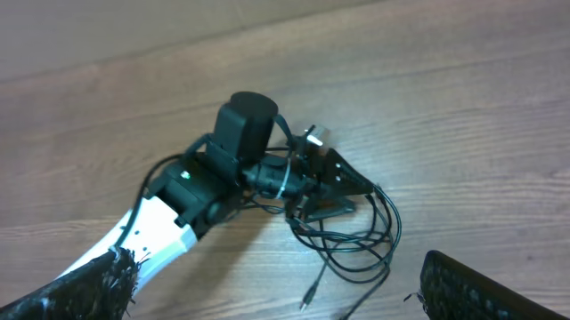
**Question:** Horizontal and vertical move so the jaws point at the small plug at [312, 292]?
**Answer:** Right 1.8in and down 12.5in.

**Question:** How far ahead along the tool axis is the small plug at [312, 292] from the TCP?
**Answer:** 10.3in.

